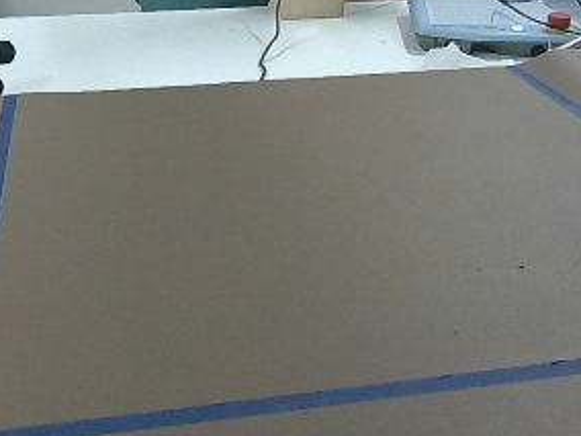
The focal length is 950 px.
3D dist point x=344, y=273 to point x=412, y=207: 3 in
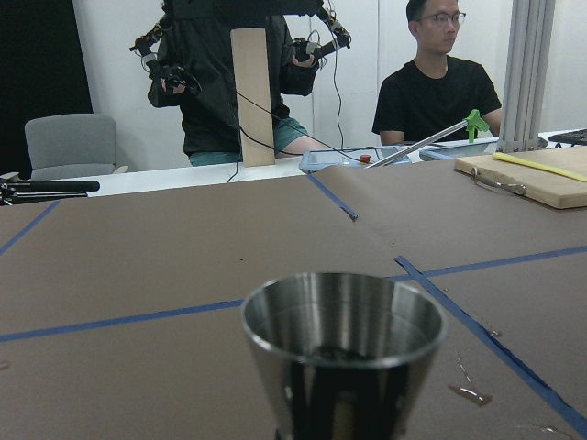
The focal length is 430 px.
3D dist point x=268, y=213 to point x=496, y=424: 15 in
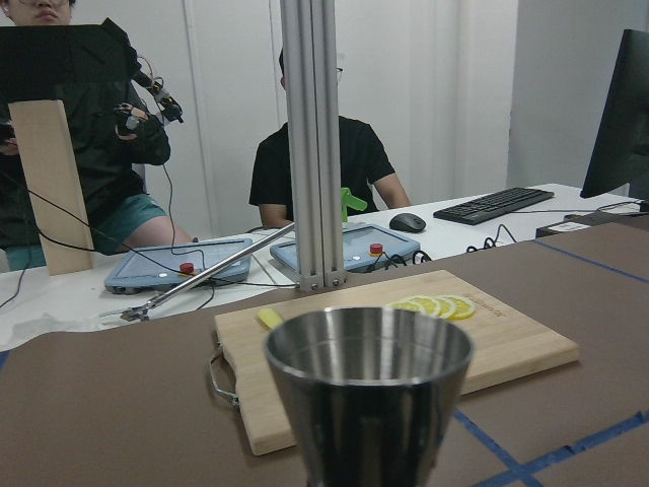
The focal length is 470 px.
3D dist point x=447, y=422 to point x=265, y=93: 98 in
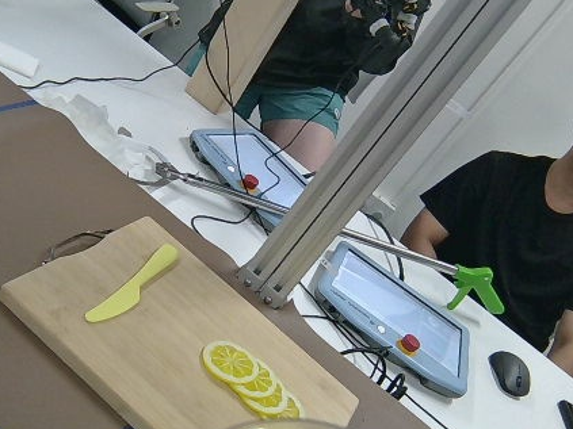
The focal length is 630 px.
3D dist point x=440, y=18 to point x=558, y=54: 77 in
